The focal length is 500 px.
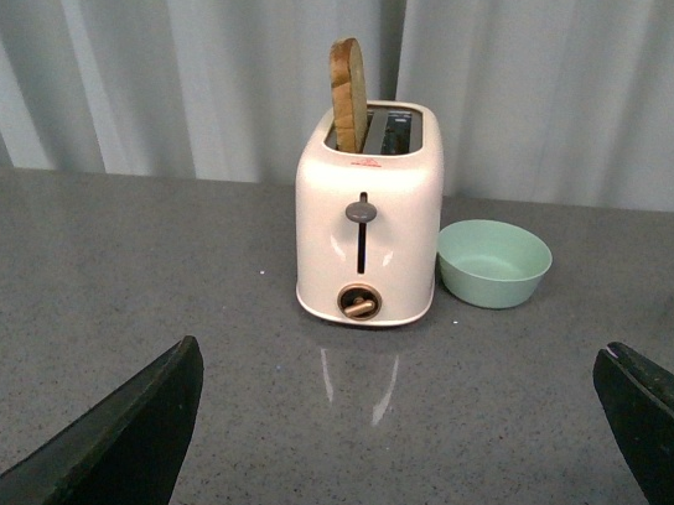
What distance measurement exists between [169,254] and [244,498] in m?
0.336

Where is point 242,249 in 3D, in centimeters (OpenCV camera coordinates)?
(-11.3, -0.4, 59.6)

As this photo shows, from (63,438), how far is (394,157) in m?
0.349

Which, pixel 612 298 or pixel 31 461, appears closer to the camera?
pixel 31 461

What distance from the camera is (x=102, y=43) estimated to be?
0.660 m

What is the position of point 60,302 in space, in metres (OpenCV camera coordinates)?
(-0.283, 0.051, 0.510)

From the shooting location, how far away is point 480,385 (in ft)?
1.351

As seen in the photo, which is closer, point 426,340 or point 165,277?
point 426,340

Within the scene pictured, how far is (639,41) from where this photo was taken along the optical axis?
1.888 ft

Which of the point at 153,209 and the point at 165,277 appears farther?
the point at 153,209

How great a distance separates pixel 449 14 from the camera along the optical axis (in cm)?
59.5

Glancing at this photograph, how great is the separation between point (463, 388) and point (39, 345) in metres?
0.381

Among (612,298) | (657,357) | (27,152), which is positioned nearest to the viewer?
(657,357)

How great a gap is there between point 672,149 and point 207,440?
66.9 centimetres

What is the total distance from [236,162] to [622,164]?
544 millimetres

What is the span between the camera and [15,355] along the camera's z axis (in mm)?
444

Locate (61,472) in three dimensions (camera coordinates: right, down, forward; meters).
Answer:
(-0.036, 0.029, 0.065)

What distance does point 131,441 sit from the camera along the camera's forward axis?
0.246ft

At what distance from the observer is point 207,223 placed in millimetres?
653

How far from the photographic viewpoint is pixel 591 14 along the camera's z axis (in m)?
0.569

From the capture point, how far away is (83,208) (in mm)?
694

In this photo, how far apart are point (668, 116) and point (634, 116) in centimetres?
4.0

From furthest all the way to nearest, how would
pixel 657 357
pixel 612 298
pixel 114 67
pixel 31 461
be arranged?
pixel 114 67
pixel 612 298
pixel 657 357
pixel 31 461
